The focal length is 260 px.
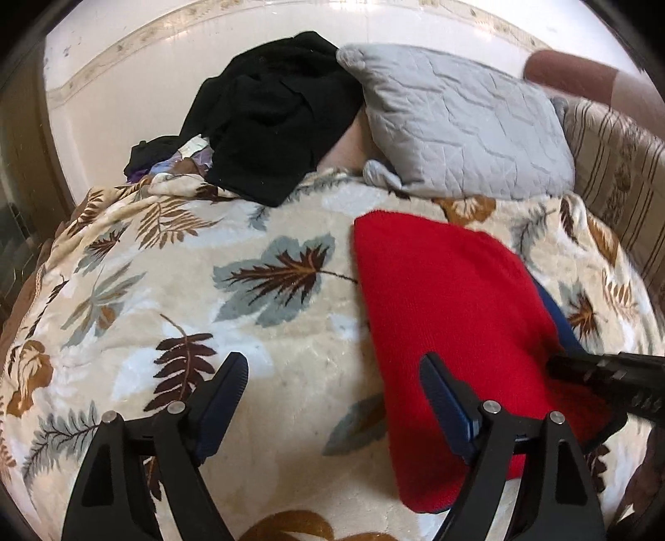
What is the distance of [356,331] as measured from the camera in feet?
0.71

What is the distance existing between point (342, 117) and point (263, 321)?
41.1 centimetres

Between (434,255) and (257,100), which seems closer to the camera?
(434,255)

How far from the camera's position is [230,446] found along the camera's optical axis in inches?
5.69

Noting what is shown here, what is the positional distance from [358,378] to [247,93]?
0.53m

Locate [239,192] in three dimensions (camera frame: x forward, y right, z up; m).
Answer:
(0.381, -0.151, 0.155)

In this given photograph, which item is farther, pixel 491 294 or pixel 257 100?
pixel 257 100

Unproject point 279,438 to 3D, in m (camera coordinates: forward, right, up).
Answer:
(0.152, -0.036, -0.105)

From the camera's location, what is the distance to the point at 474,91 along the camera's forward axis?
0.33m

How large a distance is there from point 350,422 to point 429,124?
413mm

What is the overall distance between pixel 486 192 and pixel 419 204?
142 millimetres

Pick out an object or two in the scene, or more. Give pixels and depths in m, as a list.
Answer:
- leaf-patterned blanket (166,271): 0.266 m
- red knit garment (449,312): 0.169 m
- grey quilted pillow (457,125): 0.331 m

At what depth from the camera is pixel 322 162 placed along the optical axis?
469 millimetres

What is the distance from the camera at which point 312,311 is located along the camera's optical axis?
23.2 centimetres

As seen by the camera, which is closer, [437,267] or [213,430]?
[213,430]

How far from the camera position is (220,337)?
0.21 meters

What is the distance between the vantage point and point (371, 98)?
14.47 inches

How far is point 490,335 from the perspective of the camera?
15.0 cm
